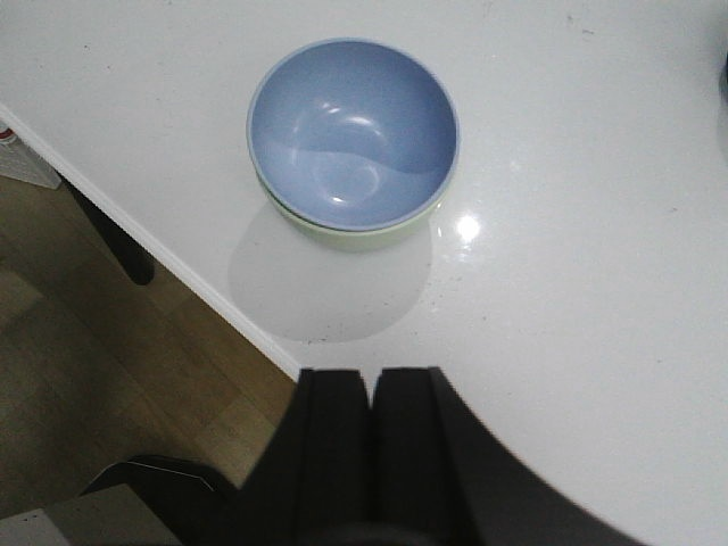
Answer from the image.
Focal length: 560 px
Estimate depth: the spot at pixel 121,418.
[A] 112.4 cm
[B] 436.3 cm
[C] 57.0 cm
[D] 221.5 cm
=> [A]
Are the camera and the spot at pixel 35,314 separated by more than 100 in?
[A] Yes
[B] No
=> [B]
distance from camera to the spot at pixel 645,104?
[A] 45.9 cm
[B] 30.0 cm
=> [A]
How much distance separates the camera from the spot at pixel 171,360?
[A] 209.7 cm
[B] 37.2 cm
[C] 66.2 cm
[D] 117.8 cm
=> [D]
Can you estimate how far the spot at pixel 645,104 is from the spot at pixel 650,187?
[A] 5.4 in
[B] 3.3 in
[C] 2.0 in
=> [B]
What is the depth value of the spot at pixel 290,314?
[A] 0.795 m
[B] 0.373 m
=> [B]
